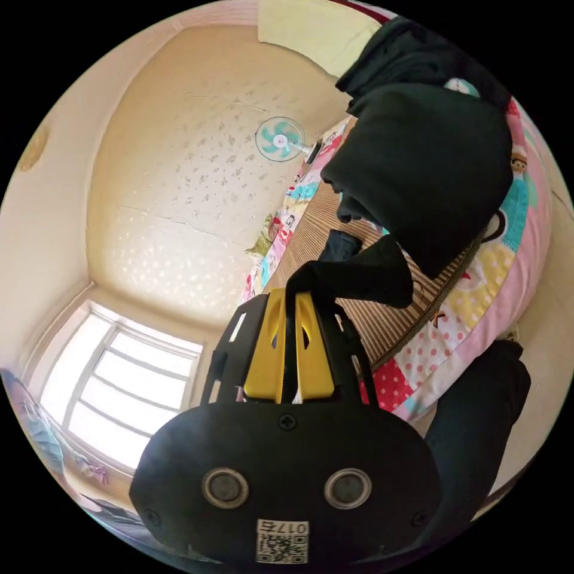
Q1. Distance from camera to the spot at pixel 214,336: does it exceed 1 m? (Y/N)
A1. Y

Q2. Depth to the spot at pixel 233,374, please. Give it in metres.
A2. Somewhere near 0.06 m.

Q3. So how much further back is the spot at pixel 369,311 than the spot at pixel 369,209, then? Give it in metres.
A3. Depth difference is 0.13 m.

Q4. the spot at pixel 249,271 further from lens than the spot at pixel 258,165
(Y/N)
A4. Y

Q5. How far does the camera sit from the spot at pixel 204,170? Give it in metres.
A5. I'd estimate 1.28 m.

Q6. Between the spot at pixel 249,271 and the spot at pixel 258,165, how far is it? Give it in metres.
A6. approx 1.18 m

